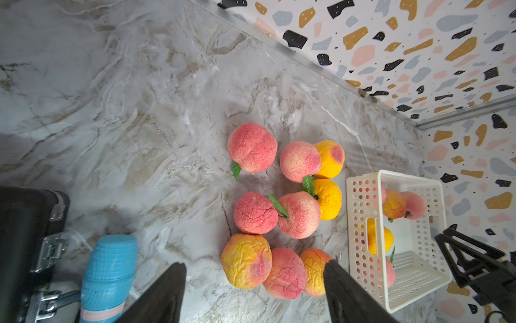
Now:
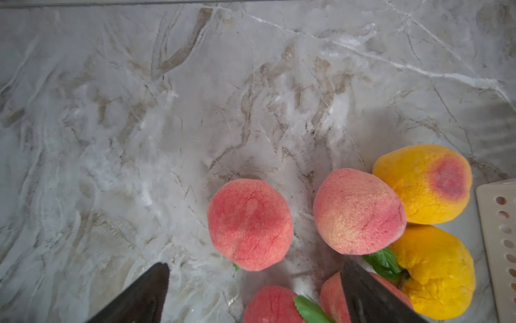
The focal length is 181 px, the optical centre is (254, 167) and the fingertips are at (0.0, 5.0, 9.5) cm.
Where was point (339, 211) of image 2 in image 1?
[296, 152]
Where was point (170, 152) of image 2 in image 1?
[207, 99]
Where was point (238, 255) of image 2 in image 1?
[246, 160]
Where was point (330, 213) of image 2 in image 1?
[291, 153]
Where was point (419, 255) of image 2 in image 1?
[323, 185]
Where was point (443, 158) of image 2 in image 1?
[336, 145]
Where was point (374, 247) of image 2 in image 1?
[308, 169]
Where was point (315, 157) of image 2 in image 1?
[282, 135]
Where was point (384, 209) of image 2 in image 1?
[314, 153]
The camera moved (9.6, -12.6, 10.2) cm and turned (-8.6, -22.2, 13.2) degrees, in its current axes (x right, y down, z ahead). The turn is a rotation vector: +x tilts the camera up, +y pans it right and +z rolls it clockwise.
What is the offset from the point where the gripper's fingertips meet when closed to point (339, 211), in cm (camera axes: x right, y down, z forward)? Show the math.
Same point in image 1: (296, 152)
Lens distortion: small
With the camera's turn undone = (296, 152) rotated by (8.6, 22.2, -13.2) degrees = (375, 98)
Shift in y = 98 − 211 = -113 px
Pixels from centre = 98 − 167 = -69 px
Depth = (focal length × move down − pixels from centre × move ahead) / shift = (181 × (-12.6) − (-69) × 10.2) / (-113) = (-2280.6 − (-703.8)) / (-113) = -1576.8 / (-113) = 14.0 cm
Right of the camera ≈ 6.5 cm
Down from the camera ≈ 3.2 cm
Offset = (right, down, depth) − fingertips = (6.5, 3.2, 14.0) − (0.0, 5.0, 9.5) = (6.5, -1.8, 4.5) cm
If I closed now, would that point be between the fingertips? no
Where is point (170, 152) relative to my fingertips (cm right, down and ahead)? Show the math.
Same point in image 1: (207, 99)
Lens distortion: small
With the camera's turn undone = (207, 99) rotated by (8.6, 22.2, -13.2) degrees = (259, 75)
Shift in x = 259 − 170 = 89 px
Pixels from centre = 259 − 254 = 5 px
Depth = (focal length × move right − pixels from centre × move ahead) / shift = (181 × 9.6 − 5 × 10.2) / 89 = (1737.6 − 51) / 89 = 1686.6 / 89 = 19.0 cm
Right of the camera = (x − centre x) × depth / focal length = (170 − 254) × 19.0 / 181 = -8.8 cm
Down from the camera = (y − centre y) × depth / focal length = (152 − 167) × 19.0 / 181 = -1.6 cm
Offset = (right, down, depth) − fingertips = (-8.8, -1.6, 19.0) − (0.0, 5.0, 9.5) = (-8.8, -6.6, 9.5) cm
If I closed now, would that point be between the fingertips? no
